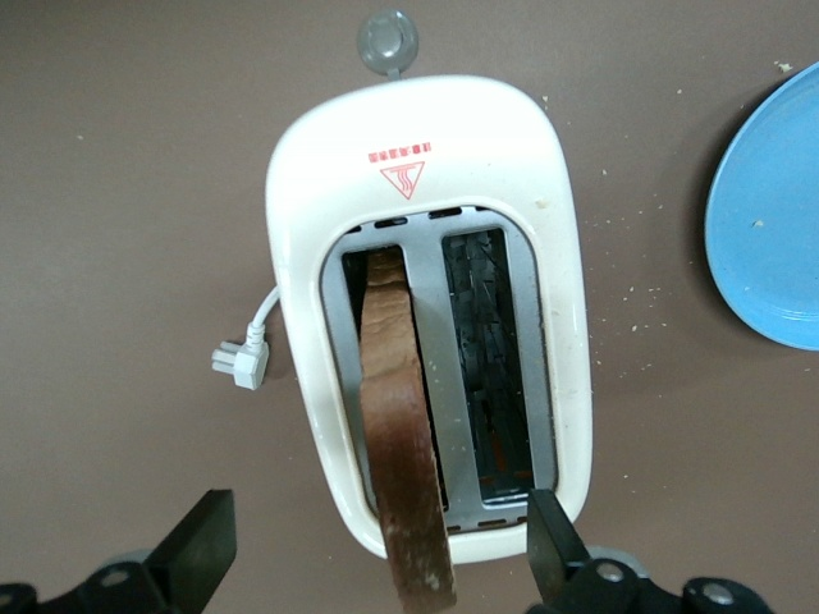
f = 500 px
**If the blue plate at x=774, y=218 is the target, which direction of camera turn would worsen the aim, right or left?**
left

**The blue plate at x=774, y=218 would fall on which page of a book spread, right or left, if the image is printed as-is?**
right

